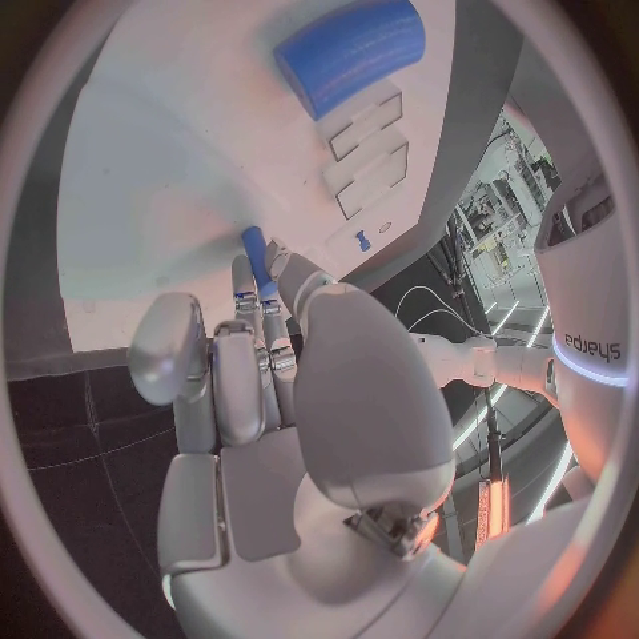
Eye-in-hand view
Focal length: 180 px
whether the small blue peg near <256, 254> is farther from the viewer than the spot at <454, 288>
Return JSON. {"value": false}
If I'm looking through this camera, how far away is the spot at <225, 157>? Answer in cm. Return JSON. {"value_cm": 7.7}
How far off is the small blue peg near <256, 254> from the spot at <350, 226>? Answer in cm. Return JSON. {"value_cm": 12.7}
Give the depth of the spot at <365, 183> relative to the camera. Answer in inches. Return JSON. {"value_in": 4.9}
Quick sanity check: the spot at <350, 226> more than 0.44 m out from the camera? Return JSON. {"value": false}
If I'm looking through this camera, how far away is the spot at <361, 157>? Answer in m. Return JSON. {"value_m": 0.105}
